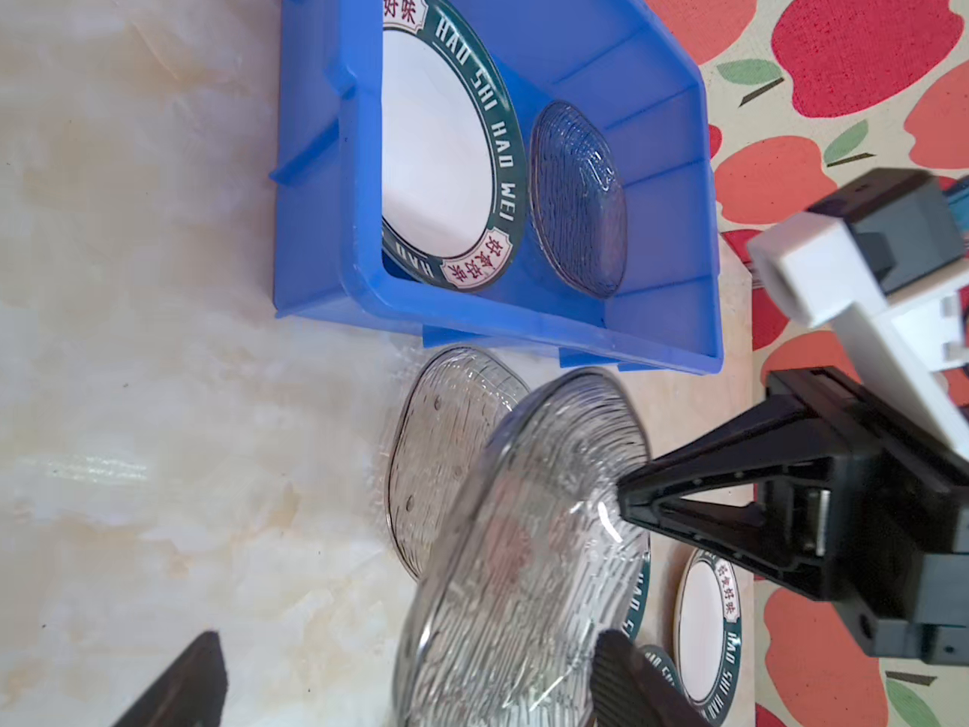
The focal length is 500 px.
Please find the distance between the blue plastic bin seen at [570, 32] and the gripper's fingertips. Answer in inches. Roughly is fine. Leave out the unit. 16
how far ahead along the gripper direction is the round lettered plate seen at [455, 155]
Answer in inches. Roughly is fine. Leave out the unit. 12
Checking alignment with the round lettered plate seen at [455, 155]: does the arm go left or right? right
Camera frame question: should the TCP go up or down to point at the round lettered plate seen at [455, 155]? up
